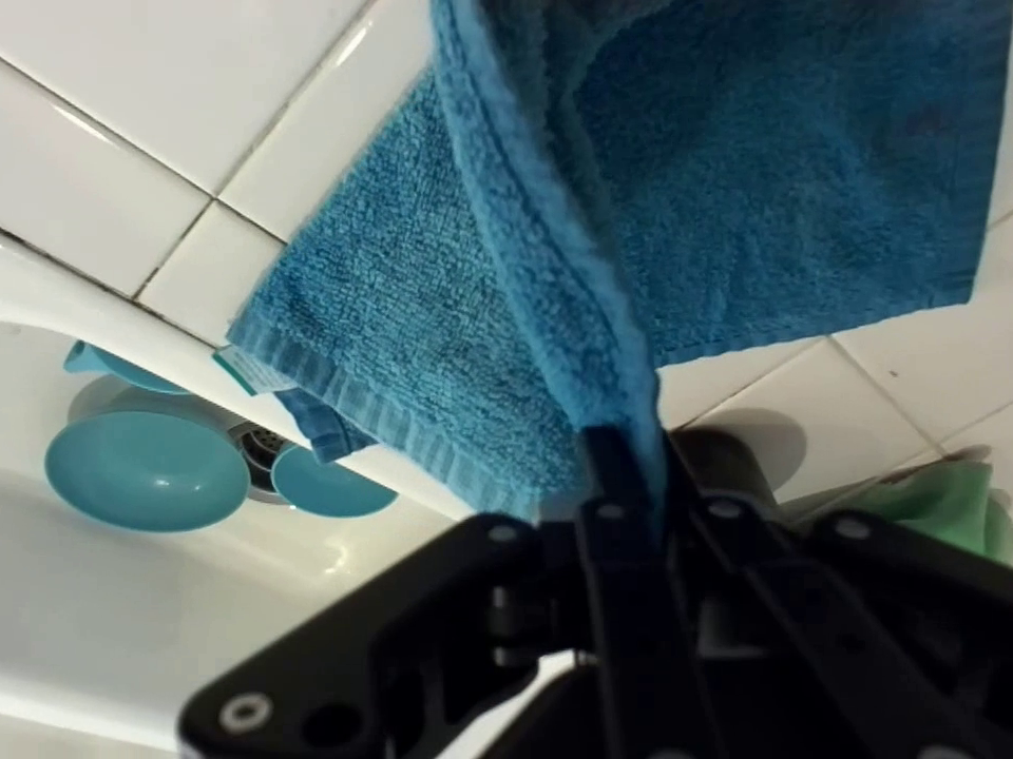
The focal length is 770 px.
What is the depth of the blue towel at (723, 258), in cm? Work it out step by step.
Real span ≈ 26.4 cm
Edges: (280, 258), (977, 258)
Apparent span = 977 - 280 = 697 px
Distance = focal length * real span / apparent span = 770 * 26.4 / 697 = 29.2 cm
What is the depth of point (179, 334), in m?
0.298
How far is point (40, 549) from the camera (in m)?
0.606
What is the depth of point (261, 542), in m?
0.713
